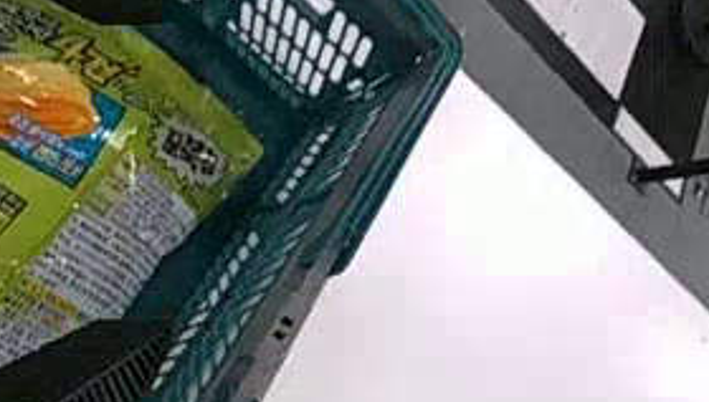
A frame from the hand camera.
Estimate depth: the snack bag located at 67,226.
about 9.9 inches
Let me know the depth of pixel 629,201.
about 70.1 inches
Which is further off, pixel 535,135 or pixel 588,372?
pixel 535,135
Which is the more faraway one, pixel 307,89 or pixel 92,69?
pixel 307,89
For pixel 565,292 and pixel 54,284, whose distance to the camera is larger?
pixel 565,292
